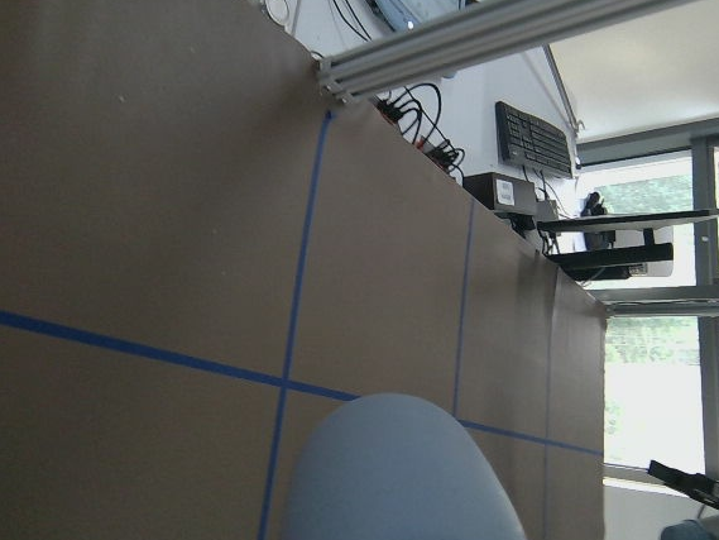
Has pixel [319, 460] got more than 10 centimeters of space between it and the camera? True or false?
true
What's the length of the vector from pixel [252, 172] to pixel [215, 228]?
about 8.7 centimeters
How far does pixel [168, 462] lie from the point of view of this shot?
about 59.5 centimeters
